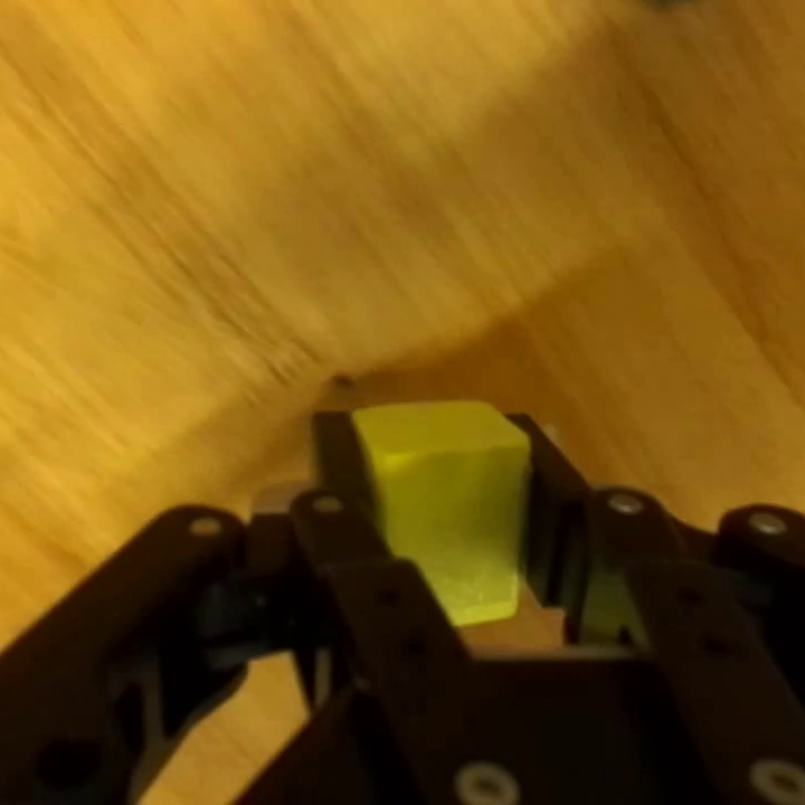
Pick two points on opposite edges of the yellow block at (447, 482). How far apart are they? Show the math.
Actual size ≈ 4.3 cm
Edge pixels: (436, 402), (469, 623)
Apparent size = √((469 - 436)² + (623 - 402)²) = 223 px
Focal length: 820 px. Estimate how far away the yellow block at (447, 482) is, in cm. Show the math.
Depth = focal length · actual size / apparent size = 820 · 4.3 / 223 = 15.8 cm
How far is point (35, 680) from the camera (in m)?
0.088
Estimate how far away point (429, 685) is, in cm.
8.0
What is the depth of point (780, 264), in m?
0.177
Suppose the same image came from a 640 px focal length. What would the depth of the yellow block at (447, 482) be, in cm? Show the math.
Depth = focal length · actual size / apparent size = 640 · 4.3 / 223 = 12.3 cm
